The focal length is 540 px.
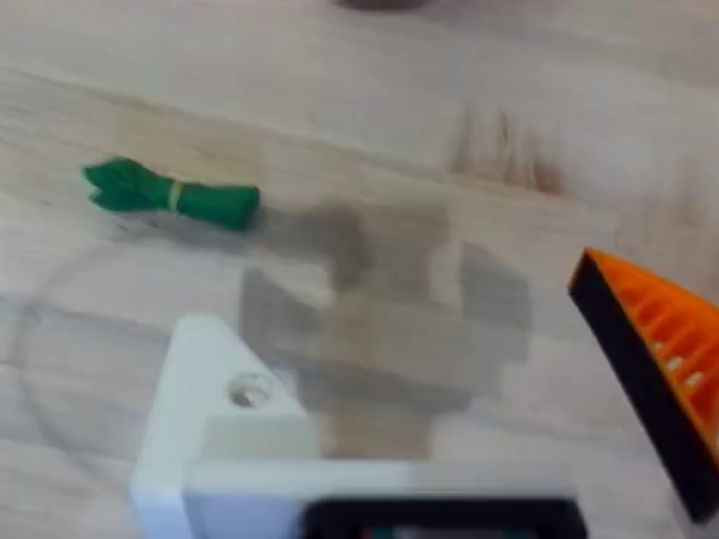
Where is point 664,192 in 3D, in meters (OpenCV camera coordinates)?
(0.203, -0.052, 0.383)

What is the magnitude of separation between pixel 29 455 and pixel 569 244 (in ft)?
1.210

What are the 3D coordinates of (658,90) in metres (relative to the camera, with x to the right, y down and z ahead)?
(0.203, -0.122, 0.392)

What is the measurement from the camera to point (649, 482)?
0.365m

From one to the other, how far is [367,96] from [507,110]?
0.310 feet

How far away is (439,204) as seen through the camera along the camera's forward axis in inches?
14.36

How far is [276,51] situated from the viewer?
0.365m

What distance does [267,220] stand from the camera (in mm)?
350

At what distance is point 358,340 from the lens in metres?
0.350

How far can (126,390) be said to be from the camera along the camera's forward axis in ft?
1.082

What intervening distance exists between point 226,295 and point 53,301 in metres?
0.109

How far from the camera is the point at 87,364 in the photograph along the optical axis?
328 mm

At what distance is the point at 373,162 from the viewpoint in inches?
14.29

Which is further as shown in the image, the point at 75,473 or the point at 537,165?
the point at 537,165

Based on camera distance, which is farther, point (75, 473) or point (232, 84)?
point (232, 84)

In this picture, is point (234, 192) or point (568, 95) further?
point (568, 95)

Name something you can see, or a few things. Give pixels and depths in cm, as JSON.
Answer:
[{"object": "green vegetable", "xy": [173, 193], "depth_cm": 33.8}]

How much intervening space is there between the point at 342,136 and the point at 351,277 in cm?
9.4
